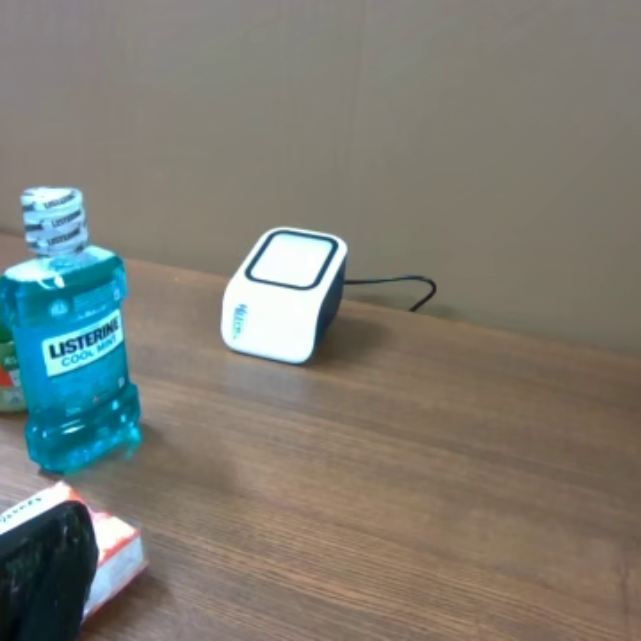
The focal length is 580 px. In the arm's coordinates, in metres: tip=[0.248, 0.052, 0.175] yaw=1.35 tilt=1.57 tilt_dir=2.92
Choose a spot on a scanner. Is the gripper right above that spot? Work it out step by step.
Scanner: at (283, 292)
Spot straight below the gripper: below the picture
Offset right in the picture ≈ -0.070 m
Offset up in the picture ≈ 0.399 m
Picture right, in the arm's axes = (cos(yaw), sin(yaw)) = (cos(1.35), sin(1.35)) = (0.219, 0.976)
Picture up, in the arm's axes = (-sin(yaw), cos(yaw)) = (-0.976, 0.219)
Move = offset right × picture right + offset up × picture up = -0.070 × (0.219, 0.976) + 0.399 × (-0.976, 0.219) = (-0.405, 0.019) m
Goal = tip + move = (0.248, 0.052) + (-0.405, 0.019) = (-0.157, 0.071) m
Distance to move = √((-0.405)² + 0.019²) = 0.405 m
Lined up (within 0.02 m)? 0.405 ≥ 0.02, so no
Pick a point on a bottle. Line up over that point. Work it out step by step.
Bottle: at (77, 348)
Spot straight below the gripper: below the picture
Offset right in the picture ≈ -0.169 m
Offset up in the picture ≈ 0.232 m
Picture right, in the arm's axes = (cos(yaw), sin(yaw)) = (cos(1.35), sin(1.35)) = (0.219, 0.976)
Picture up, in the arm's axes = (-sin(yaw), cos(yaw)) = (-0.976, 0.219)
Move = offset right × picture right + offset up × picture up = -0.169 × (0.219, 0.976) + 0.232 × (-0.976, 0.219) = (-0.263, -0.114) m
Goal = tip + move = (0.248, 0.052) + (-0.263, -0.114) = (-0.015, -0.062) m
Distance to move = √((-0.263)² + (-0.114)²) = 0.287 m
Lined up already (within 0.02 m)? 0.287 ≥ 0.02, so no
